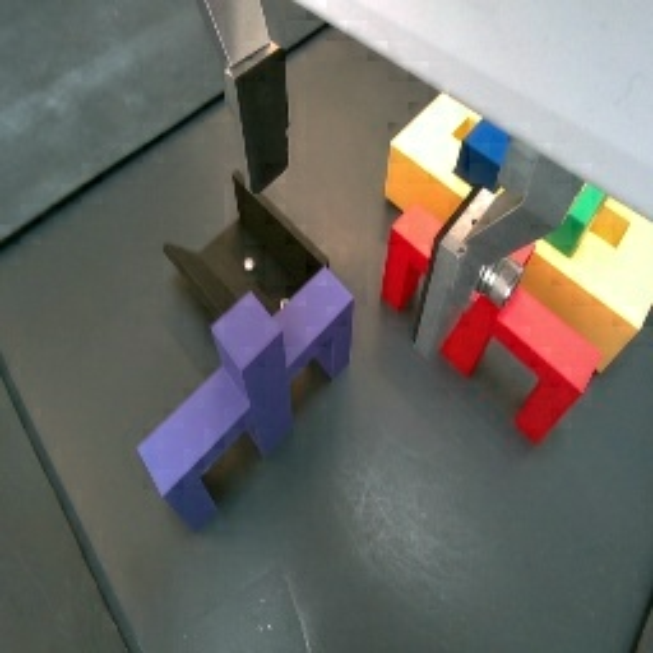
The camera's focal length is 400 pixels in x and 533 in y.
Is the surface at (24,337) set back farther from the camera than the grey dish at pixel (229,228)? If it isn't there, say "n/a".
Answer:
n/a
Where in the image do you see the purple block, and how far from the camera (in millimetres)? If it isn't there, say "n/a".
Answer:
(251,388), 238mm
